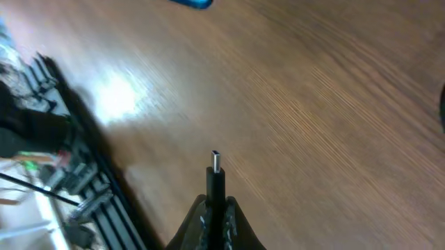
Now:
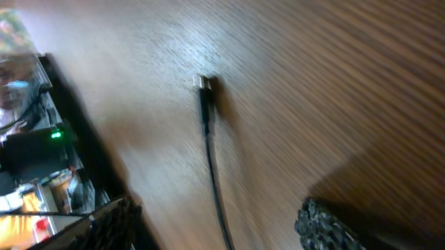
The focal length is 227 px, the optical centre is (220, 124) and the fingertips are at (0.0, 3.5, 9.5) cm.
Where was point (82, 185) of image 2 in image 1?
[84, 164]
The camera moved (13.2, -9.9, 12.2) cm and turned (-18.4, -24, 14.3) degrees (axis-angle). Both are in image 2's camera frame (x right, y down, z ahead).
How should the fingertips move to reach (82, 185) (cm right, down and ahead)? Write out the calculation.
Match in image 1: (84, 164)
Lens distortion: small
With the camera's turn undone = (84, 164) rotated by (18.4, 24, -14.3) degrees = (197, 107)
Parallax in x = 197 - 82 = 115 px
Pixels from centre = 197 - 220 = -23 px
Depth = (focal length * move right - pixels from centre * move ahead) / parallax = (227 * 13.2 - (-23) * 12.2) / 115 = (2996.4 - (-280.6)) / 115 = 3277 / 115 = 28.5 cm
Right of the camera ≈ -17.6 cm
Down from the camera ≈ 7.7 cm
Offset = (right, down, depth) - fingertips = (-17.6, 7.7, 28.5) - (0.0, 3.5, 9.5) = (-17.6, 4.2, 19.0) cm
If I closed now, would that point be between the fingertips? no
